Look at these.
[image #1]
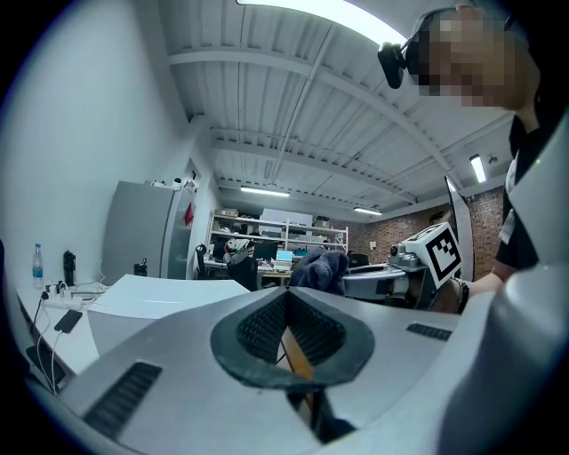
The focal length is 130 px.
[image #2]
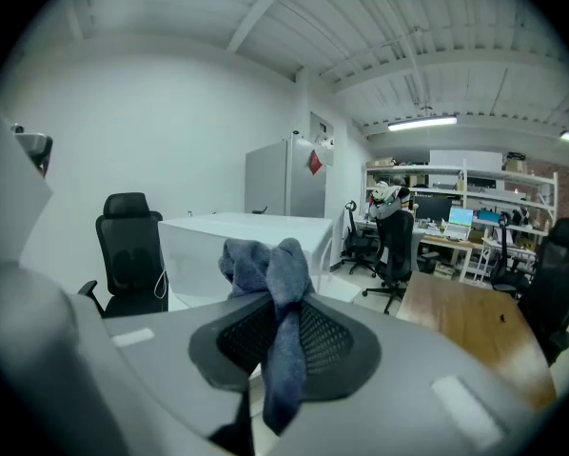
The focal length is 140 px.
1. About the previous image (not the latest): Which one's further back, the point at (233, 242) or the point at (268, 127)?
The point at (268, 127).
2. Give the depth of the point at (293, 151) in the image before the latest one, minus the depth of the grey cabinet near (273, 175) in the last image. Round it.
4 ft.
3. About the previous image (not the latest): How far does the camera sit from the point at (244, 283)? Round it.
5 ft.
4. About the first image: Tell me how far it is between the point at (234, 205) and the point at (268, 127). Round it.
9 ft.
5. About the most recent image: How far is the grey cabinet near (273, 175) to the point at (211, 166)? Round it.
2 ft.
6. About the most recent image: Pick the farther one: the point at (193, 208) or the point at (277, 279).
The point at (193, 208).
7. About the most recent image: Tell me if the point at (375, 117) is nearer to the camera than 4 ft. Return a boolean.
False
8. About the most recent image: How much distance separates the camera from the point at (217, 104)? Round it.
3 ft.
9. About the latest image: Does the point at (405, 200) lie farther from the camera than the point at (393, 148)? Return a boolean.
False
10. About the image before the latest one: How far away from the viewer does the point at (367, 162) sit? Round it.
7 ft.
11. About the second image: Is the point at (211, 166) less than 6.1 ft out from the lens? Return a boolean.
True
